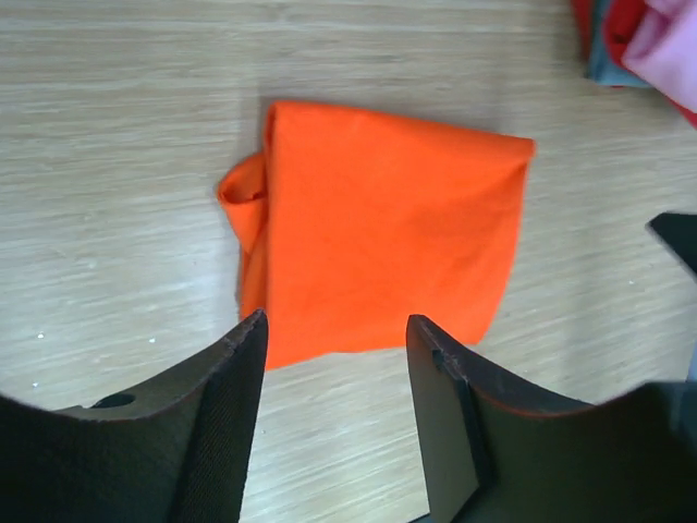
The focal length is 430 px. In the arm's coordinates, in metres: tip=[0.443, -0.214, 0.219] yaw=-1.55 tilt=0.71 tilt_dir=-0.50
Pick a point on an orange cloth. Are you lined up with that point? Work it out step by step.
Orange cloth: at (374, 218)
Going straight down, the gripper lands at: (245, 228)
Offset right in the image ~ 0.095 m
Offset up in the image ~ 0.003 m
Image right, in the arm's axes = (cos(yaw), sin(yaw)) = (cos(-1.55), sin(-1.55)) = (0.021, -1.000)
Image up, in the arm's axes = (-sin(yaw), cos(yaw)) = (1.000, 0.021)
Move = offset right * image right + offset up * image up = 0.095 * (0.021, -1.000) + 0.003 * (1.000, 0.021) = (0.005, -0.095) m
New position = tip + move = (0.443, -0.214) + (0.005, -0.095) = (0.448, -0.309) m
Distance to move = sqrt(0.005**2 + (-0.095)**2) = 0.095 m
Lined up (within 0.02 m)? 0.095 >= 0.02, so no
